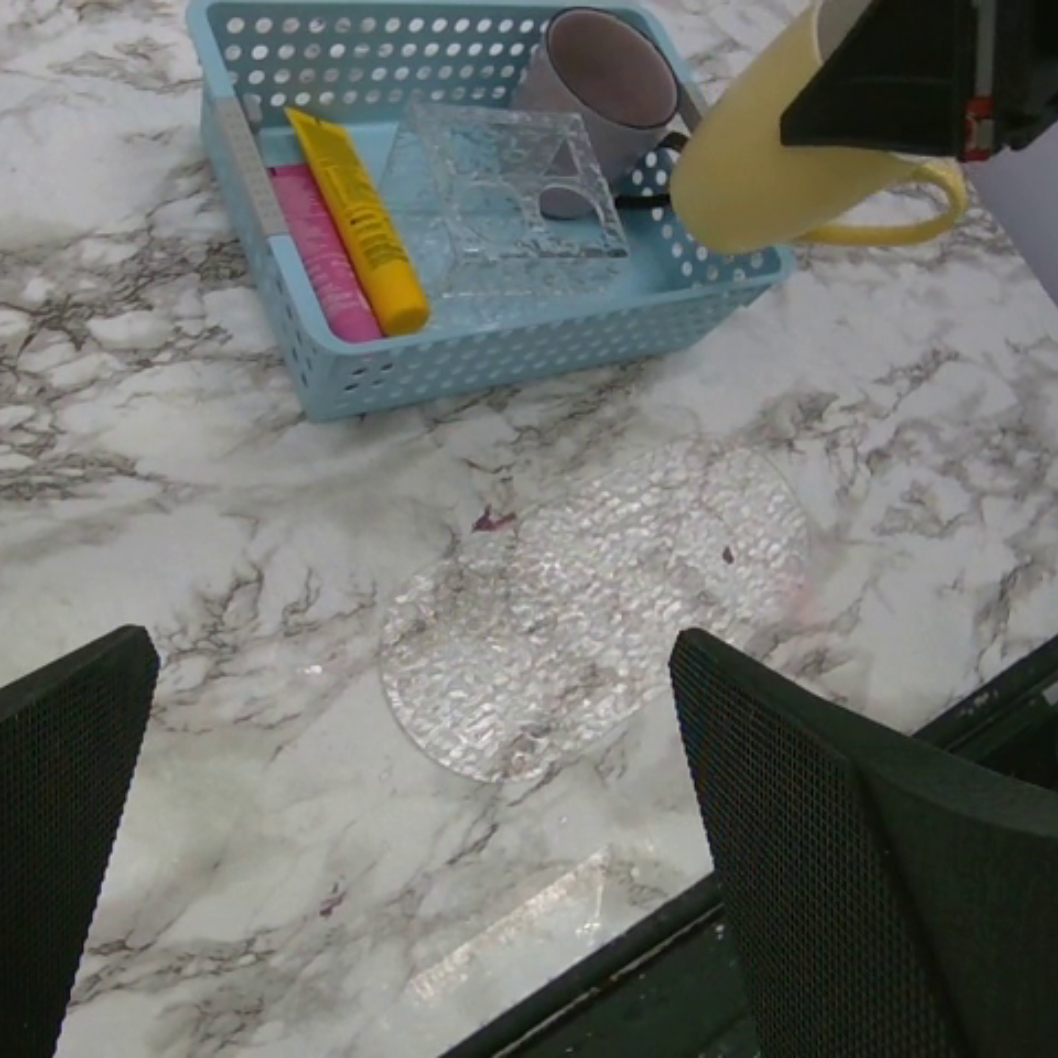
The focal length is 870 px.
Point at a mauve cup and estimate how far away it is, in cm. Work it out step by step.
Pixel: (598, 67)
Edge pixels: (542, 43), (663, 136)
Apparent size = √((663 - 542)² + (136 - 43)²) = 153 px
Actual size ≈ 8.9 cm
Distance from the camera = focal length × actual size / apparent size = 870 × 8.9 / 153 = 50.6 cm
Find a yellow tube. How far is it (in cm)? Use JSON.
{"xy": [391, 285], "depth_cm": 45.5}
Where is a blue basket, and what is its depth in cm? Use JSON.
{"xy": [338, 60], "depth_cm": 48.1}
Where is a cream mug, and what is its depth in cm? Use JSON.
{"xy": [748, 192], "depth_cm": 38.7}
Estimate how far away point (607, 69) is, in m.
0.529
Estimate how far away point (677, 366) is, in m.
0.549
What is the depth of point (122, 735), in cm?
13.5
